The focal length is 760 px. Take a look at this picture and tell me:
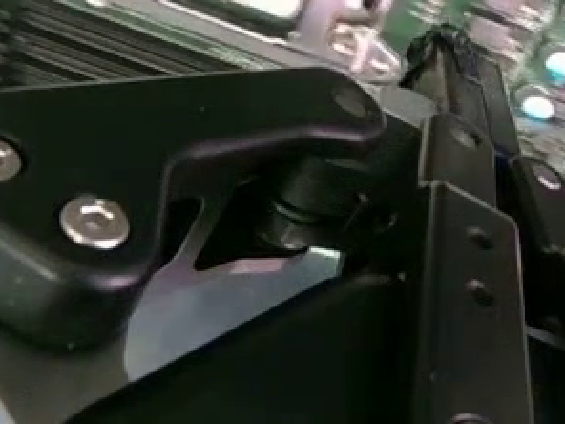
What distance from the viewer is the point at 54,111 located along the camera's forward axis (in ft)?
0.288

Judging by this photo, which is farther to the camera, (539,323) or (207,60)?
(207,60)

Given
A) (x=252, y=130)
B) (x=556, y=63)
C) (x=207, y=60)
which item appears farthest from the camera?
(x=207, y=60)

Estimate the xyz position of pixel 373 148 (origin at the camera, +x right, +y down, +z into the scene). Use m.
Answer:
(0.014, -0.010, 0.113)

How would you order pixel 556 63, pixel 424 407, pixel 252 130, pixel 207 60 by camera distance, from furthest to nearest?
pixel 207 60 > pixel 556 63 > pixel 252 130 > pixel 424 407

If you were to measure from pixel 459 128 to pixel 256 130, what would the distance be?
0.130 ft

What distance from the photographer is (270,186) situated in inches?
4.37

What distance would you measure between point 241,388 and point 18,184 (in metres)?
0.029

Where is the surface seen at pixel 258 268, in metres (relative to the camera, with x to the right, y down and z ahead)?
(-0.003, 0.008, 0.115)

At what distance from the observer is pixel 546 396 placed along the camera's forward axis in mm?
85

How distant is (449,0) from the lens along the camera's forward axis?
19.9 centimetres

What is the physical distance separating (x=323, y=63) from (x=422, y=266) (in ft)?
0.443

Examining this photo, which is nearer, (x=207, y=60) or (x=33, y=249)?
(x=33, y=249)

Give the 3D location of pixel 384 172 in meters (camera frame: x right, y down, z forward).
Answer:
(0.015, -0.006, 0.114)

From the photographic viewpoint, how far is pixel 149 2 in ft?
0.688

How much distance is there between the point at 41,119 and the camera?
86 millimetres

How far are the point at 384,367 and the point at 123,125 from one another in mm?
40

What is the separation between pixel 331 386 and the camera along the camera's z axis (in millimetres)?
77

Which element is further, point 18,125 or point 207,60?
point 207,60

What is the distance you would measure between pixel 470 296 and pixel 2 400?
0.152ft

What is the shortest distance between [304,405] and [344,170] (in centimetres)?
4.4

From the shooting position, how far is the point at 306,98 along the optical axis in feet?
0.361

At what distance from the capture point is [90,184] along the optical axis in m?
0.081
